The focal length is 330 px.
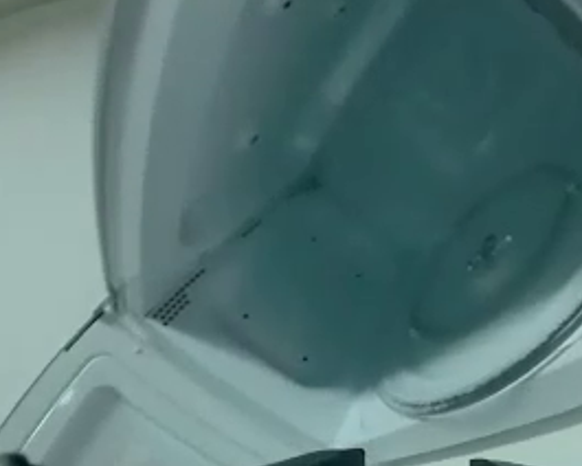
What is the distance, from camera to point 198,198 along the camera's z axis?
0.726ft

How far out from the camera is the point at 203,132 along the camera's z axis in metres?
0.176

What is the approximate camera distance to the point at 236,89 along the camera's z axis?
0.582ft

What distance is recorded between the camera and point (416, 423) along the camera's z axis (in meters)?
0.174

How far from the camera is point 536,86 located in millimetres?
216

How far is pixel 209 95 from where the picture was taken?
157 mm
